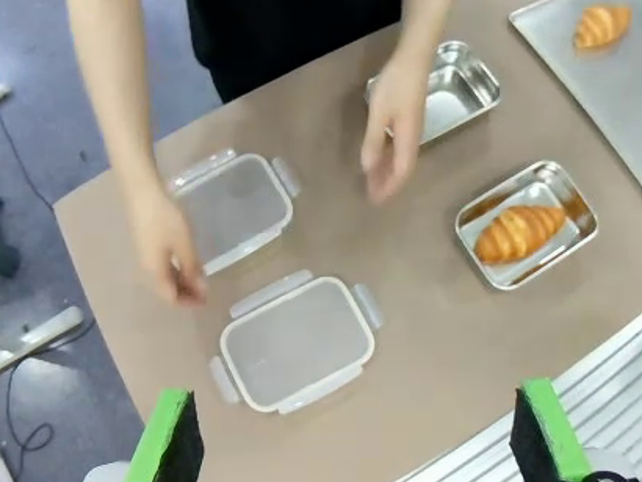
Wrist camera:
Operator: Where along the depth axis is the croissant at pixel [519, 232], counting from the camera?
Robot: 73.9 cm
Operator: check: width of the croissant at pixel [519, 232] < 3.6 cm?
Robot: No
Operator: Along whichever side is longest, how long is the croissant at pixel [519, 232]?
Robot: 11.3 cm
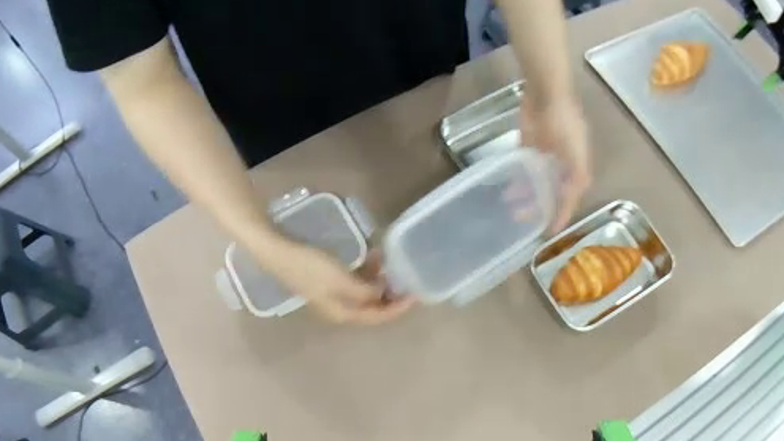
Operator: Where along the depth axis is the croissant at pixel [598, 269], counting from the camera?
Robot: 73.9 cm
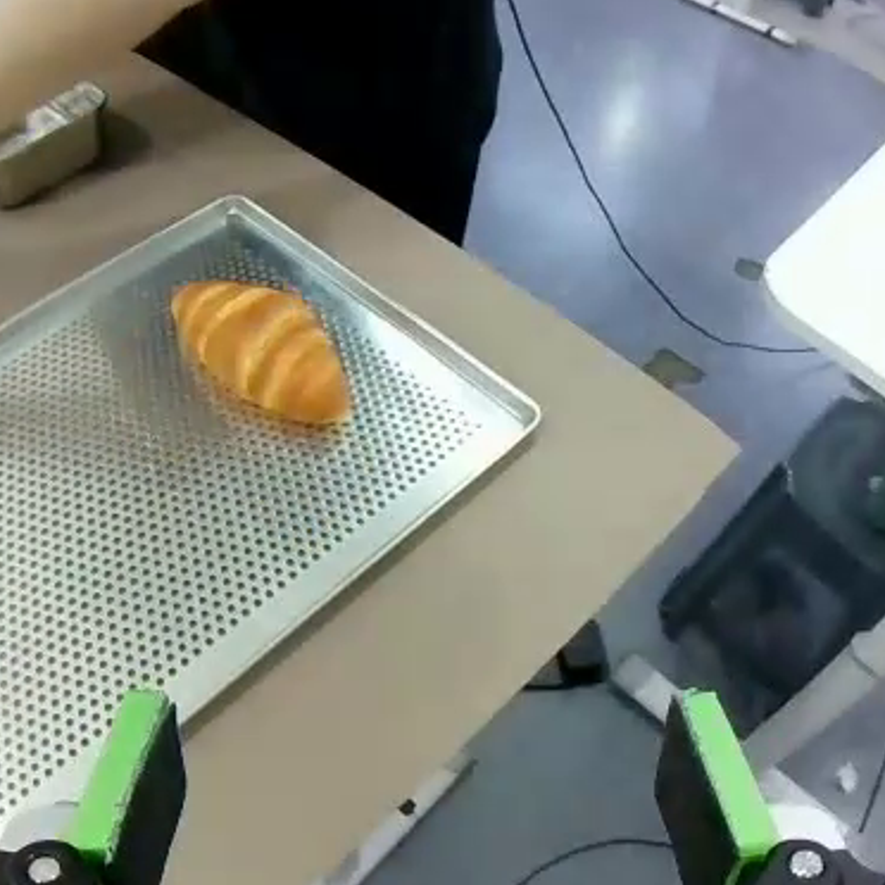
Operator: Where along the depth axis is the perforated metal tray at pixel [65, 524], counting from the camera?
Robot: 46.3 cm
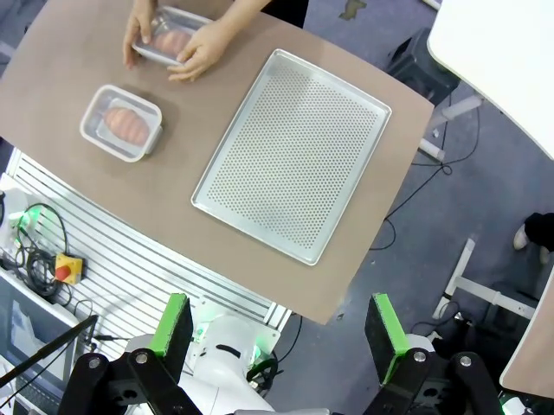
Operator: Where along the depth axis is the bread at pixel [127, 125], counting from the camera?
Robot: 62.6 cm
